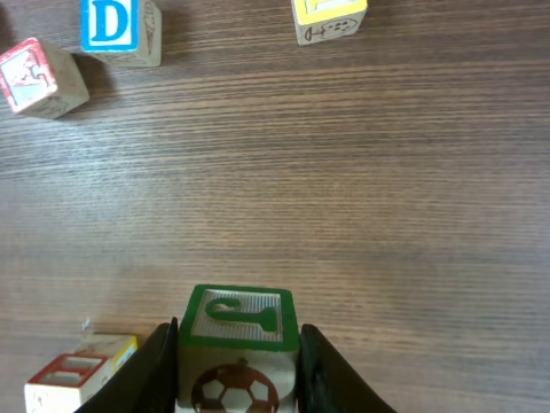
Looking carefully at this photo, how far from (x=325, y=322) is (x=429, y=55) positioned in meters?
0.149

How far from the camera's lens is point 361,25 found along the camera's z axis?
0.190m

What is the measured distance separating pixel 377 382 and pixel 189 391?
0.522ft

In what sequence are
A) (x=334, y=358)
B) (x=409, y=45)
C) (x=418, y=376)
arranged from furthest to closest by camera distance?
1. (x=418, y=376)
2. (x=409, y=45)
3. (x=334, y=358)

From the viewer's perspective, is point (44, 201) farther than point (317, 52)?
Yes

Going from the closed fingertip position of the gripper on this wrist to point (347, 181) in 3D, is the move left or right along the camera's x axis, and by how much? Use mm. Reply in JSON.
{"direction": "right", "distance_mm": 48}

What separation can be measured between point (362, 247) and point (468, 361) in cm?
8.3

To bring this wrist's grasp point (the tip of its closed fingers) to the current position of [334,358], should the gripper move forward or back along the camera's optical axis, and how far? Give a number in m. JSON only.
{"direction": "back", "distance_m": 0.020}

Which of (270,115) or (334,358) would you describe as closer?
(334,358)

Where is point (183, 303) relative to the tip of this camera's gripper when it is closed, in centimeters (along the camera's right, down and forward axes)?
(-4.4, 2.3, 12.2)

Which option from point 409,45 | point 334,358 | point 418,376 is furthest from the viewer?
point 418,376

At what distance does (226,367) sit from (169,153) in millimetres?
147

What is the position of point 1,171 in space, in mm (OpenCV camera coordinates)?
(-170, -22, 214)

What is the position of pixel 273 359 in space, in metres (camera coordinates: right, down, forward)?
(-0.001, 0.035, 0.085)

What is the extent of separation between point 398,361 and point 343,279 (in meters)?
0.055

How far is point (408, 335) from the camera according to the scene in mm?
209

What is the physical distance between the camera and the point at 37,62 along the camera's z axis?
0.175 m

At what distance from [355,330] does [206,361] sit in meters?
0.144

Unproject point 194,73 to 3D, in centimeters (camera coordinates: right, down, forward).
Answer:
(-4.4, -7.2, 19.9)

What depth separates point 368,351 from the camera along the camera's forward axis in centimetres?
21.2

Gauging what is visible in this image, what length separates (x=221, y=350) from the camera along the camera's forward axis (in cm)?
8.4

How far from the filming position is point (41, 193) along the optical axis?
214mm

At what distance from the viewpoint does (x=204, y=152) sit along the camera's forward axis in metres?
0.204

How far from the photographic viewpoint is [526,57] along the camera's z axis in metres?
0.188

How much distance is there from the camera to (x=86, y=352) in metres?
0.196

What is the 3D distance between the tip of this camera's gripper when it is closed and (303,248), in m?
0.116

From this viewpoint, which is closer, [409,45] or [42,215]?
[409,45]
